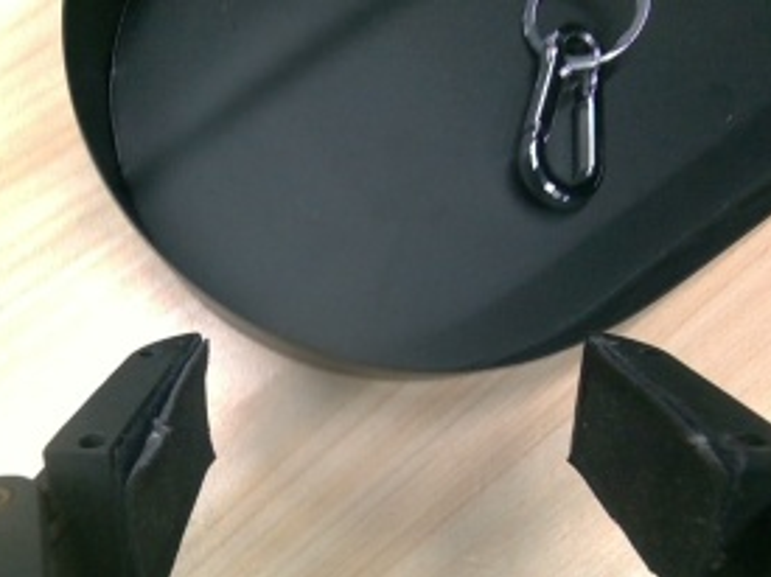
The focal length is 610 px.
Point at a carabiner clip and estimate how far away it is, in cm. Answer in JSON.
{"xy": [570, 54], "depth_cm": 16.4}
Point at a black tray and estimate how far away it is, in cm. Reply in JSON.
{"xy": [298, 121], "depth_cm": 15.8}
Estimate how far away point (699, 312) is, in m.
0.161
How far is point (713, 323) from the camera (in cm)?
16.1
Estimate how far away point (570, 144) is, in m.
0.163
